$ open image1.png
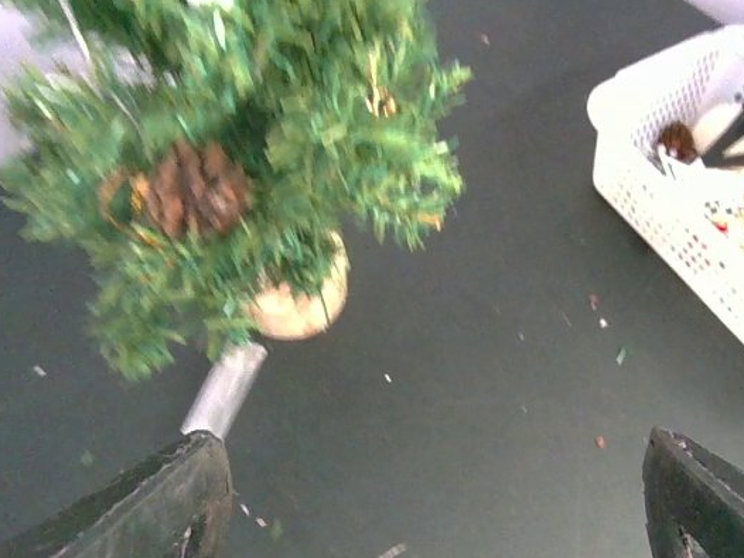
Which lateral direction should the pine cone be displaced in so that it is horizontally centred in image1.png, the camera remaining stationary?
Right
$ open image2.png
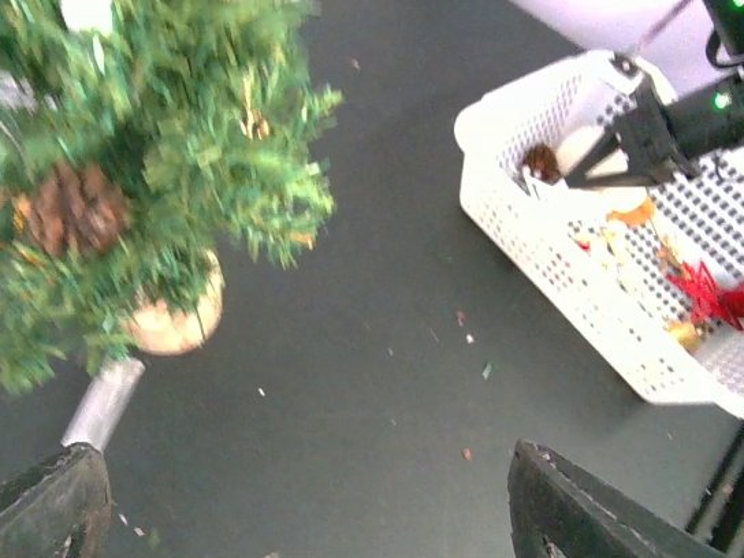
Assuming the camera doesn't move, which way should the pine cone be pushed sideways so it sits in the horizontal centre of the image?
Right
